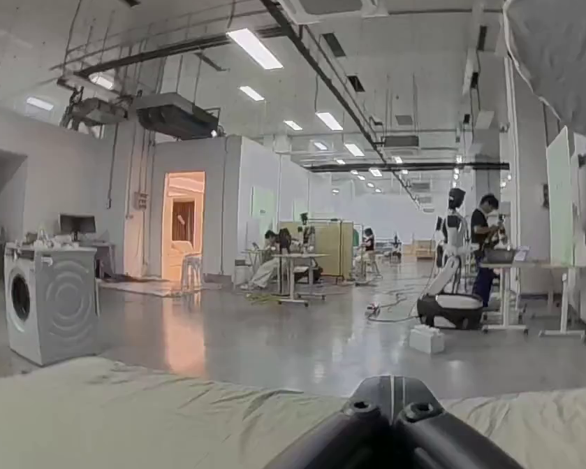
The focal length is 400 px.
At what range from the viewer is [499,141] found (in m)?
6.909

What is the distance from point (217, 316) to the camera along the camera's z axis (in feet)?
16.392

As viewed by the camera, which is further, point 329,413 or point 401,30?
point 401,30

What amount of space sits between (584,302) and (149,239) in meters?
7.601

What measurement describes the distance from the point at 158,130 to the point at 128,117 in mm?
966

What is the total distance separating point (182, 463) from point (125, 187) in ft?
25.268

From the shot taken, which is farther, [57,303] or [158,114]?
[158,114]

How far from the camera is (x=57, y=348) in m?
2.587

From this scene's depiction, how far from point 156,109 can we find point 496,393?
698.6 centimetres

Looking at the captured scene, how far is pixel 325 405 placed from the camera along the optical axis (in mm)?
1113

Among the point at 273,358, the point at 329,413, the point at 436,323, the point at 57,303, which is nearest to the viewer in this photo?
the point at 329,413

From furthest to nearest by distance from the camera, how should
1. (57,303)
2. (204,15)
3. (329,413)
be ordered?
1. (204,15)
2. (57,303)
3. (329,413)

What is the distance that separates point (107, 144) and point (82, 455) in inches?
327.59

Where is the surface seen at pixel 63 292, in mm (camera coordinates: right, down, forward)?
(-1713, 430, 2667)

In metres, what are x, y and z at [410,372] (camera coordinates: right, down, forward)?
(0.825, 1.035, 2.731)

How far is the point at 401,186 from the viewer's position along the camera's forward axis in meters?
7.690

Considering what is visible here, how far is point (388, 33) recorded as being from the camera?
22.821 ft

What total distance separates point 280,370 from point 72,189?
6266 millimetres

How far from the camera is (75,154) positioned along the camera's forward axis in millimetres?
7248

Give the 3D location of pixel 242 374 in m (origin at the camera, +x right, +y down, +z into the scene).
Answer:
(-0.404, 1.028, 2.850)

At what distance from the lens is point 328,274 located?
760.5 centimetres

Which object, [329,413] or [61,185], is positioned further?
[61,185]

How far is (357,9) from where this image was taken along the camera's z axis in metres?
3.500
